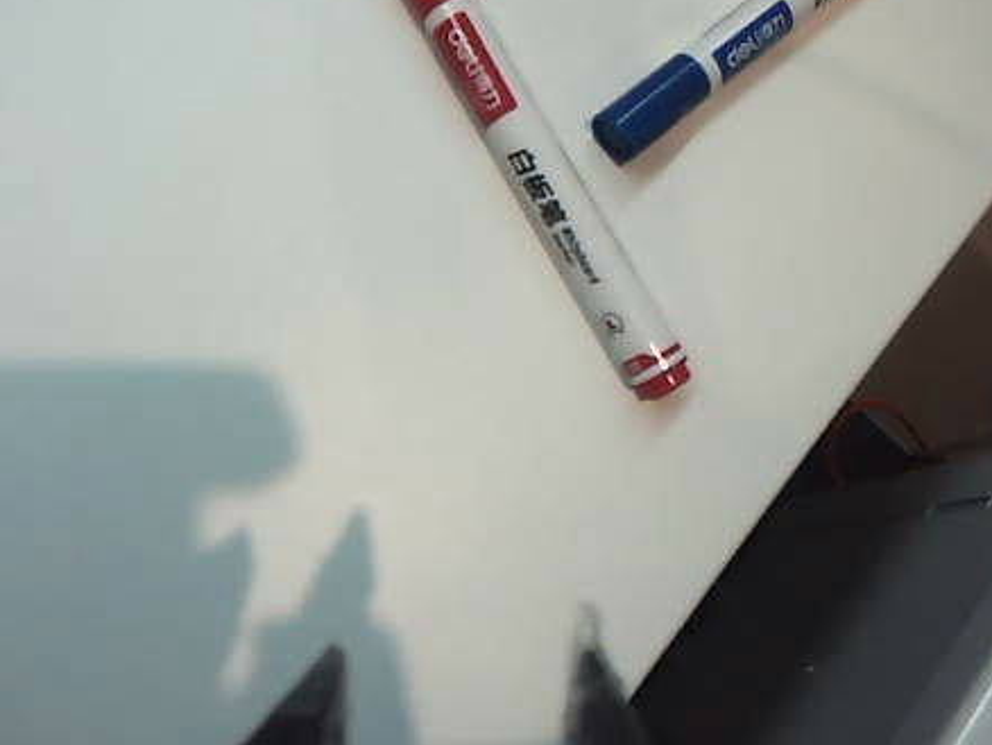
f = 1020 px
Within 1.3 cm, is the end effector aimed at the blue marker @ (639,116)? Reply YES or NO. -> NO
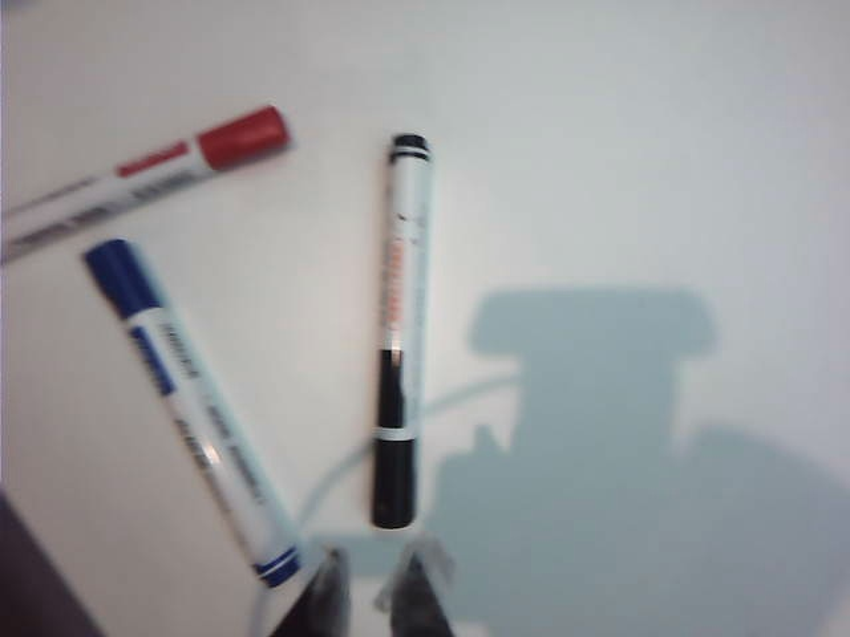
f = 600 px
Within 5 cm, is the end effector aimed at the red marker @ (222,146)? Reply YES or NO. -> NO
